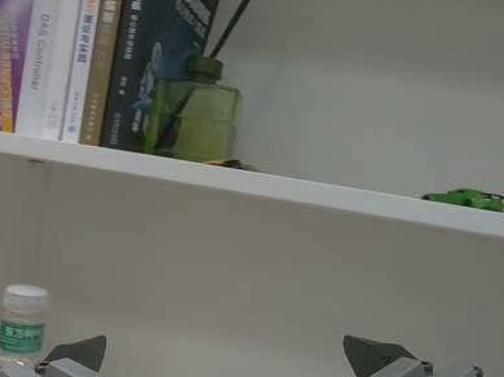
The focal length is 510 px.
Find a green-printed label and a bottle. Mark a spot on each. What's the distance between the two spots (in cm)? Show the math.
Green-printed label: at (18, 337), depth ≈ 47.1 cm
Bottle: at (193, 118), depth ≈ 53.3 cm
Difference in the image plane ≈ 27.0 cm
Depth difference = 53.3 - 47.1 = 6.2 cm
Distance = √(difference in the image plane² + depth difference²) = √(27.0² + 6.2²) = 27.7 cm
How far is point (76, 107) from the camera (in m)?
0.487
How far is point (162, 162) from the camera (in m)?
0.423
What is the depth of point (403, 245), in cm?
62.5
